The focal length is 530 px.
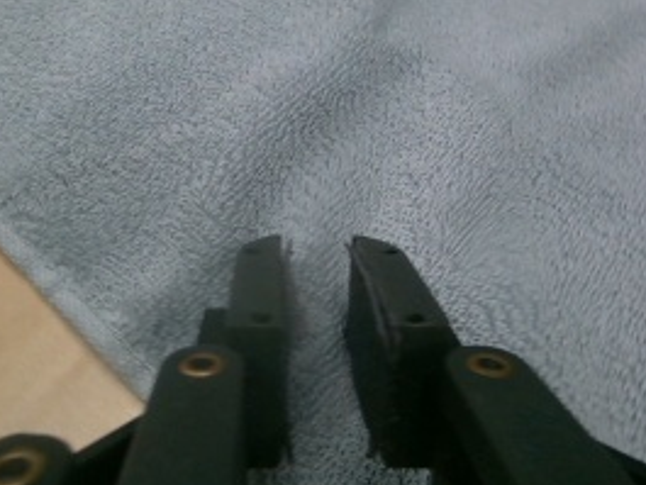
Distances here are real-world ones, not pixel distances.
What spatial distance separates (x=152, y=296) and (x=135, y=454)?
0.047 m

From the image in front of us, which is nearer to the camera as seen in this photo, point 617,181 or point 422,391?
point 422,391

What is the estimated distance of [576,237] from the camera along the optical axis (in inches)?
5.53

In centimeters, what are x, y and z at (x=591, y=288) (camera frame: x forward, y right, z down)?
(12.9, 6.1, 1.1)

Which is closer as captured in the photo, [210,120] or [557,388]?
[557,388]

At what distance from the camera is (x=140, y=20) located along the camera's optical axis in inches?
6.40

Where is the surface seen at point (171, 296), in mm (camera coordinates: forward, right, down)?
(98, -29, 10)

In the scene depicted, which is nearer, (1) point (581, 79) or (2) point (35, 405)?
(2) point (35, 405)

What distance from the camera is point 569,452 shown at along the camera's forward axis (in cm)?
5.7

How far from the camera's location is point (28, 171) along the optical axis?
114 mm

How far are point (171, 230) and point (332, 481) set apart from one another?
0.059 meters

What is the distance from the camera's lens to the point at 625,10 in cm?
21.1

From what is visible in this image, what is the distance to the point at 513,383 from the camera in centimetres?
6.9

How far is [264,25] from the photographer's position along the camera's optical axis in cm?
17.1

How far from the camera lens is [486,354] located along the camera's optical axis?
0.244ft

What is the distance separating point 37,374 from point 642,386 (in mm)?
122

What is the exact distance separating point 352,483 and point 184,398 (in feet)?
0.133

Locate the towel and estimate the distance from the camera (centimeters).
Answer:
(481, 103), 17.1 centimeters
